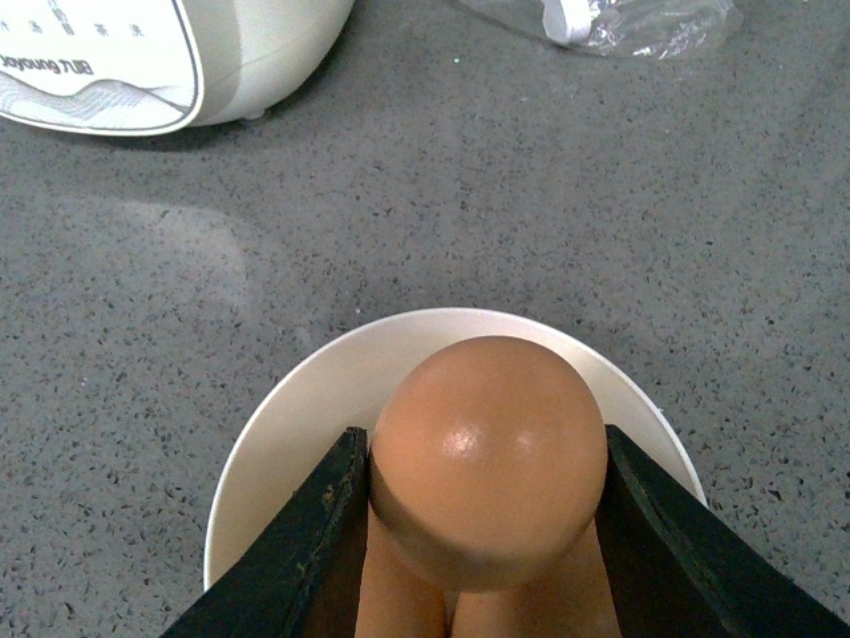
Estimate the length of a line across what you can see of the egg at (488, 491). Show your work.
True size ≈ 4.3 cm
Opposite edges: (488, 336), (488, 589)
Apparent size = 589 − 336 = 253 px
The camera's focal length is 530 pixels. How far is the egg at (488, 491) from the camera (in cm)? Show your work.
Depth = focal length × true size / apparent size = 530 × 4.3 / 253 = 9.0 cm
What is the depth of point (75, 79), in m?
0.232
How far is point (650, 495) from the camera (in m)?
0.078
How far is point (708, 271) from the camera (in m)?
0.222
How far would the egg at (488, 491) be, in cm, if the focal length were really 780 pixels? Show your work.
Depth = focal length × true size / apparent size = 780 × 4.3 / 253 = 13.3 cm
